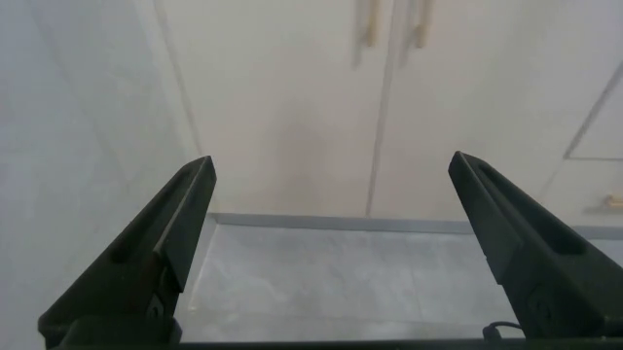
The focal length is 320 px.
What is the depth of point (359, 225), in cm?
88.9
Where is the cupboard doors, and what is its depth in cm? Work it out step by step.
Pixel: (291, 107)
Edge pixels: (193, 108), (379, 108)
Span in the image = 379 − 193 = 186 px
Real span ≈ 37.2 cm
Depth = focal length × real span / span in the image = 320 × 37.2 / 186 = 64.0 cm
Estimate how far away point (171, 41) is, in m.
0.554
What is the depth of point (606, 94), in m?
0.568
